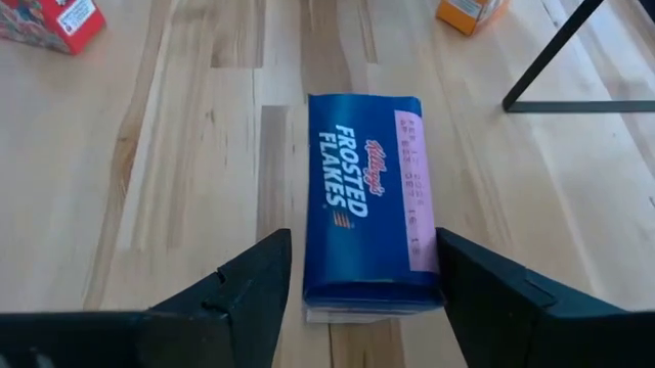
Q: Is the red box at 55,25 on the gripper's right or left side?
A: left
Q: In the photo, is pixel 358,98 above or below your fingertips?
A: above
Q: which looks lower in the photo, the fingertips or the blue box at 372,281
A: the blue box at 372,281
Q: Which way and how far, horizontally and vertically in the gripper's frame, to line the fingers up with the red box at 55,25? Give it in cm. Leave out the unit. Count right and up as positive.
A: [-21.9, 8.1]
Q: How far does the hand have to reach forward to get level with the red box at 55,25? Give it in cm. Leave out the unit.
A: 17.6
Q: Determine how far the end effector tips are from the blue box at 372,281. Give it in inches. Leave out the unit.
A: 0.9
